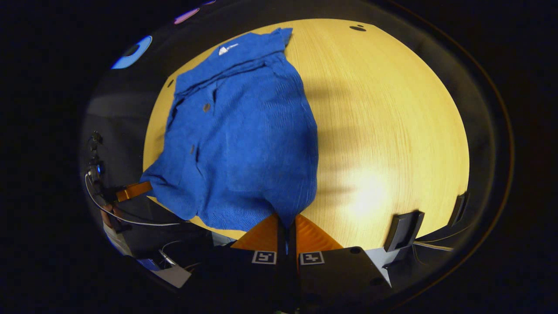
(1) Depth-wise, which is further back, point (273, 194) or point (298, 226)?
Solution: Point (273, 194).
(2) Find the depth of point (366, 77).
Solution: 15.9 centimetres.
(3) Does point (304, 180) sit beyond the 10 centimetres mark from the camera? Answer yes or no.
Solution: Yes.
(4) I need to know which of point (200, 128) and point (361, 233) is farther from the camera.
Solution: Point (200, 128).
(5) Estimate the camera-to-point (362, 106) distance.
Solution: 16.2 centimetres.
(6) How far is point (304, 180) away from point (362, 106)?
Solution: 14.6 centimetres.
